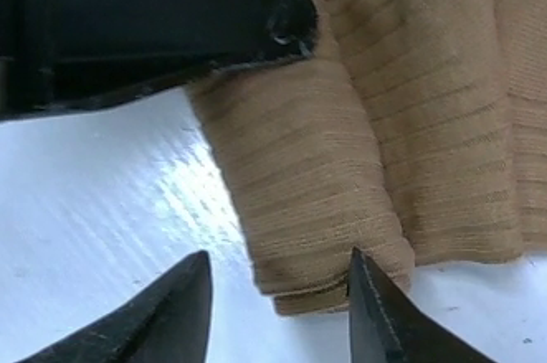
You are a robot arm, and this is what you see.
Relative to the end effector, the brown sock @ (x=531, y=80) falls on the right.
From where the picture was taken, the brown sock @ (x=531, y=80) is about 16.2 cm away.
